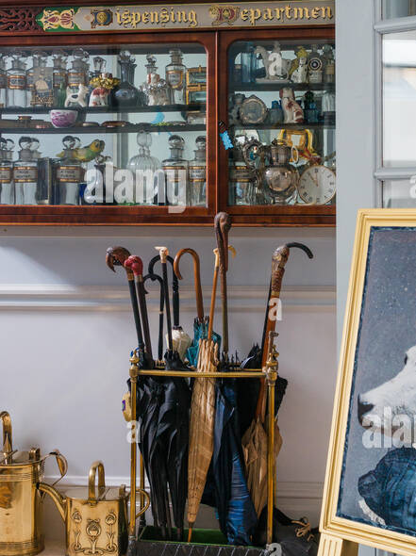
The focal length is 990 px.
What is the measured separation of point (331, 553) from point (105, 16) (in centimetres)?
235

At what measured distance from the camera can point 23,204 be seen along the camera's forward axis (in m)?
3.62

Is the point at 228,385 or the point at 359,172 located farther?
the point at 228,385

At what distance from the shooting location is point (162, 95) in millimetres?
3641

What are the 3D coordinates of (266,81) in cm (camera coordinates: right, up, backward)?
(21, 72, -360)

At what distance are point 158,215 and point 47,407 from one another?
0.92m

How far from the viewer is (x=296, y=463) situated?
3772mm

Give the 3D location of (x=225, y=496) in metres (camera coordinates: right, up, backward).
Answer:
(0.06, -0.74, -3.39)

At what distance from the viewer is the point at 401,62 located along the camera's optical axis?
1.98 m

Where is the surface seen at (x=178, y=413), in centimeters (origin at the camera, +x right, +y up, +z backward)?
(-10, -46, -338)

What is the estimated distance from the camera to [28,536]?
11.8 feet

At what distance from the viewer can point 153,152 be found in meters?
3.67

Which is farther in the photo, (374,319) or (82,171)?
(82,171)

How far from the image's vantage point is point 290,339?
148 inches

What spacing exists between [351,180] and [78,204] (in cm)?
175

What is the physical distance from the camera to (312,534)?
3524 mm

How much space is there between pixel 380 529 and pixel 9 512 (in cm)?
210

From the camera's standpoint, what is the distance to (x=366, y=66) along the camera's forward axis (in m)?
2.00

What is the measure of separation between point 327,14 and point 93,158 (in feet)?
3.27

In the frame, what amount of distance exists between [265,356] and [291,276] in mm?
465
